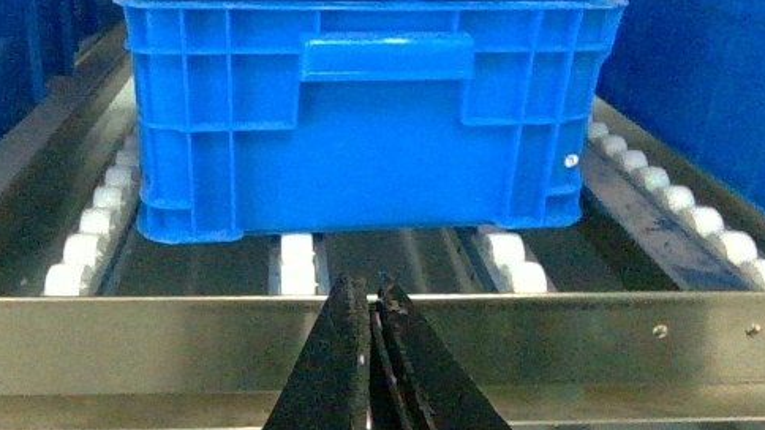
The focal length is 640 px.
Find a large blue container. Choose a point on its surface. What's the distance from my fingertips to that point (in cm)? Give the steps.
Where the fingertips would meet: at (368, 272), depth ≈ 10.0 cm
Large blue container: at (356, 82), depth ≈ 39.3 cm
Forward = object depth - fingertip depth = 39.3 - 10.0 = 29.3 cm
Right of the fingertips ≈ 1.8 cm
Down from the fingertips ≈ -5.1 cm
Total distance = √(forward² + right² + down²) = √(29.3² + 1.8² + (-5.1)²) = 29.8 cm
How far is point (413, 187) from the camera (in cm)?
43.3
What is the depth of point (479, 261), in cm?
44.4
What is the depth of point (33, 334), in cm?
35.0
